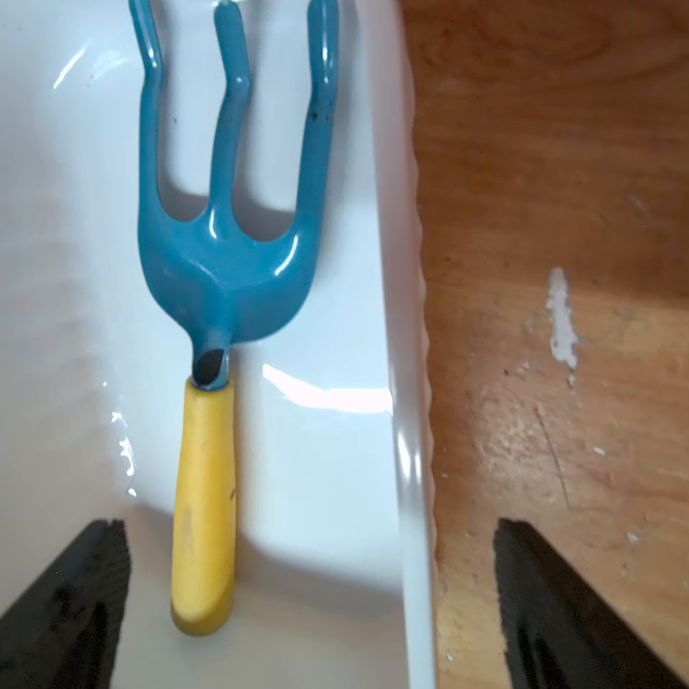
1. the yellow handle @ 206,494 how wide
Measure in centimetres.
2.2 cm
